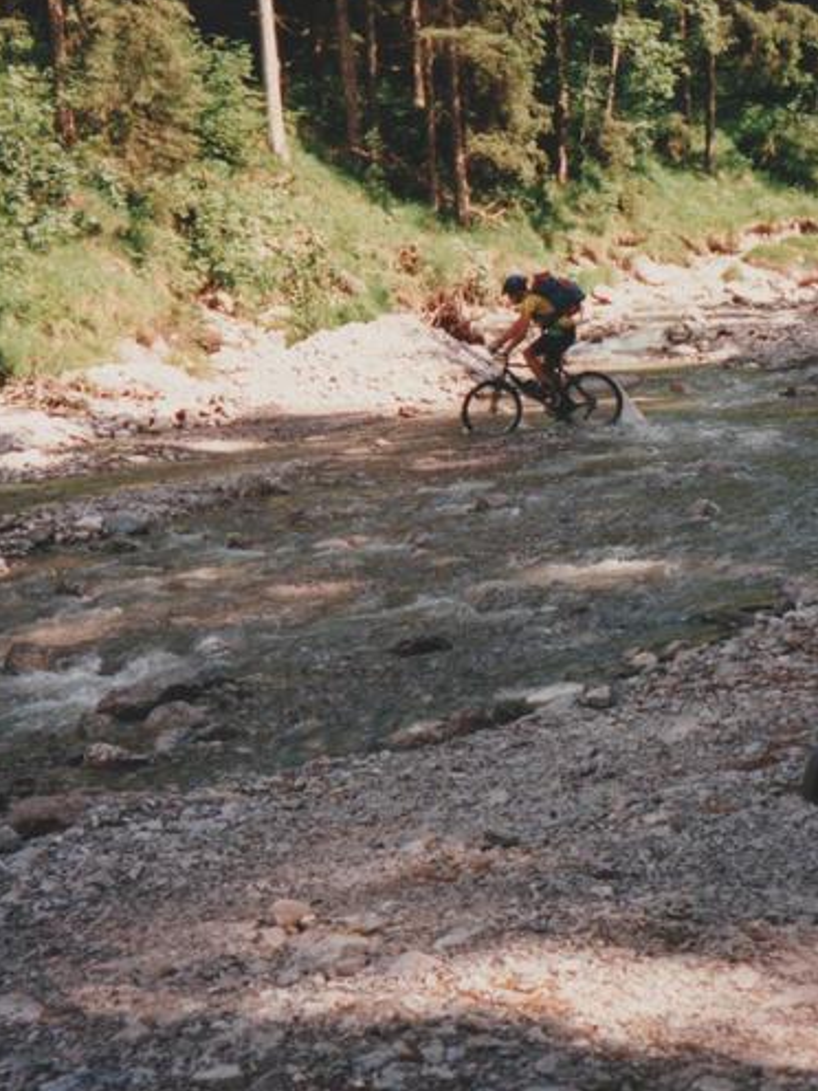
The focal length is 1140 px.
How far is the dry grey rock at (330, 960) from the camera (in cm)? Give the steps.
Endpoints: (289, 957), (374, 953)
Physical size ≈ 32.7 cm
Size in pixels = √((374 - 289)² + (957 - 953)²) = 85 px
Distance = focal length · physical size / size in pixels = 1140 · 32.7 / 85 = 438.6 cm
